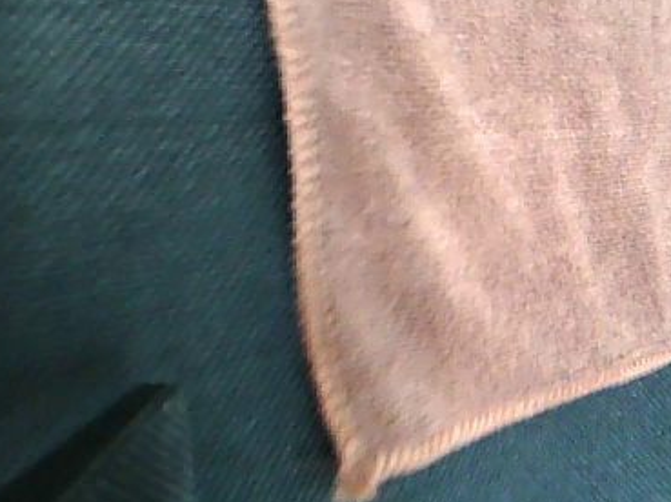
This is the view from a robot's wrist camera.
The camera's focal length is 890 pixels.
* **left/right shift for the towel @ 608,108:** 1.7 in to the right
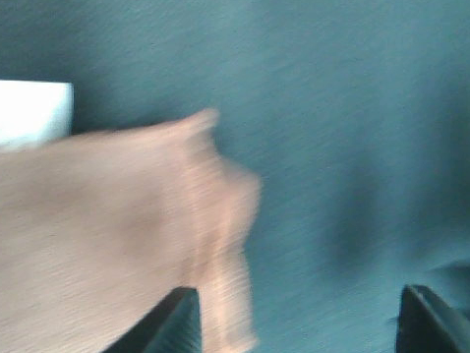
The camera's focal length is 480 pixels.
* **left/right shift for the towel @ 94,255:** 3.0 in to the left
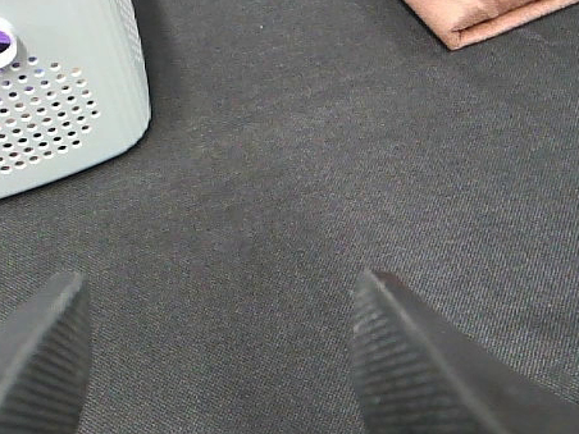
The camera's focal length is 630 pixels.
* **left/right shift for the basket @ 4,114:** 5.2 in to the left
